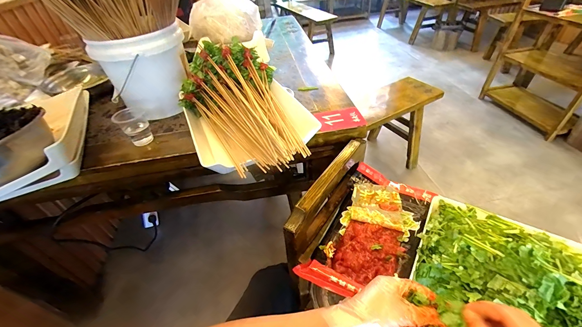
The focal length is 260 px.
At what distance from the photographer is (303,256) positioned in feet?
1.62

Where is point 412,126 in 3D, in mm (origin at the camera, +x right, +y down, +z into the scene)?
(633, -191, 1350)

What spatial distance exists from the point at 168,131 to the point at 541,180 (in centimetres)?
165.1

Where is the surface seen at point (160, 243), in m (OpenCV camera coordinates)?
(-0.722, 0.443, 1.428)

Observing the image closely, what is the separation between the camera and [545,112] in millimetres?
1654

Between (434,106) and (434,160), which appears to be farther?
(434,106)

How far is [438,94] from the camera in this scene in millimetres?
1303

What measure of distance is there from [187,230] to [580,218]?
1.79m

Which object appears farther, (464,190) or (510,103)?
(510,103)

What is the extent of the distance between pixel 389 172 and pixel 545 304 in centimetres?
124.1

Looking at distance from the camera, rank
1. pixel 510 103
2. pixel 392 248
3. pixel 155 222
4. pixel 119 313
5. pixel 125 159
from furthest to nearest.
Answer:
pixel 510 103, pixel 155 222, pixel 119 313, pixel 125 159, pixel 392 248

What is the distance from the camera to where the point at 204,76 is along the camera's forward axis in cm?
58.9

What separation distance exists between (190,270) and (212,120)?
0.99 m

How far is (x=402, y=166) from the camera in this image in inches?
59.76

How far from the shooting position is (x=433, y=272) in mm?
403

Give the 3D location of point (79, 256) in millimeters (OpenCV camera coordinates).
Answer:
(-1007, 442, 1231)

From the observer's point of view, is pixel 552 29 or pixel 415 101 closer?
pixel 415 101

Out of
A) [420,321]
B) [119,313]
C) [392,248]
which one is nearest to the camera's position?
[420,321]

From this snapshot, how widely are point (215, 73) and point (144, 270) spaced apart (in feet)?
3.99

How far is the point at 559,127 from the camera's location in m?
1.42

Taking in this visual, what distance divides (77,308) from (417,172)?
5.934 feet

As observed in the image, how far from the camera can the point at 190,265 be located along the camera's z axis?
1.28m

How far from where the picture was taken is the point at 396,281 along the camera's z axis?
0.33 meters
